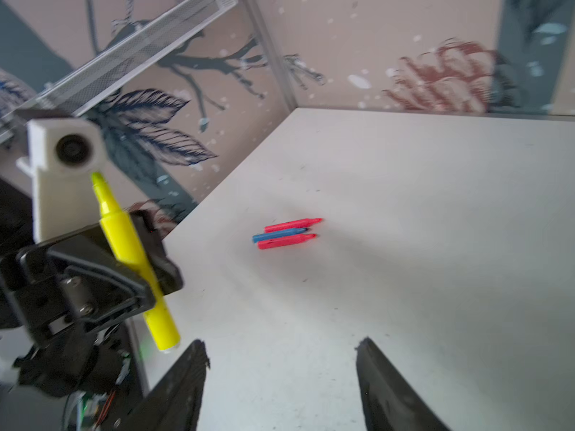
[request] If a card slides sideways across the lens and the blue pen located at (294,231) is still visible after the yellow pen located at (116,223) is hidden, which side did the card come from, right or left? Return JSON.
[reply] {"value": "left"}
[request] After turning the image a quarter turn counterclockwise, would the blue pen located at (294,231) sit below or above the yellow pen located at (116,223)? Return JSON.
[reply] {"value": "above"}
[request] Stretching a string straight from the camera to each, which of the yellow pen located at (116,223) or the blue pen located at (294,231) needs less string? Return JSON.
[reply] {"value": "the yellow pen"}
